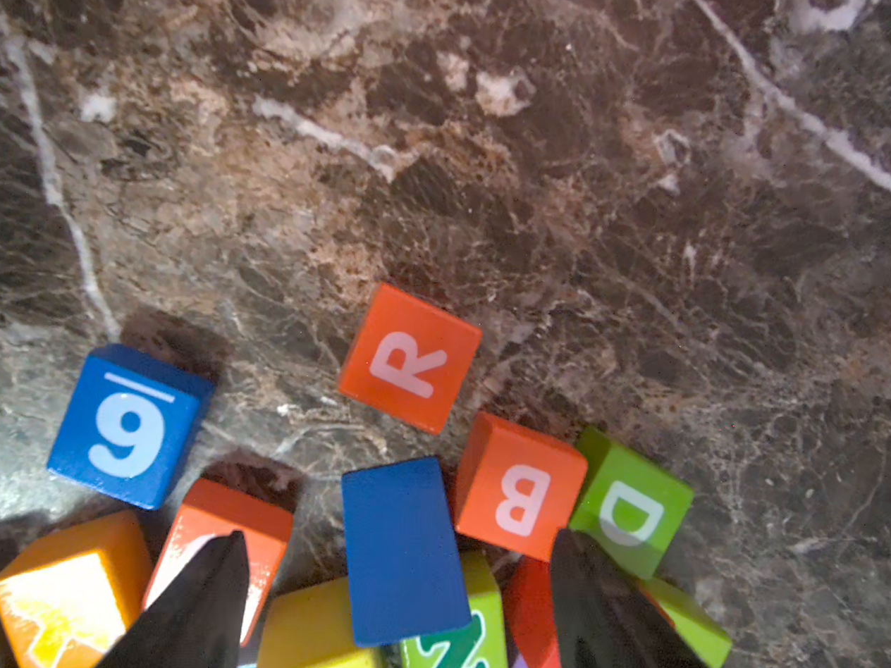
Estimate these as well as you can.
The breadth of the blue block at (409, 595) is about 2.9 cm.
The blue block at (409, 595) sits 12.0 cm from the camera.
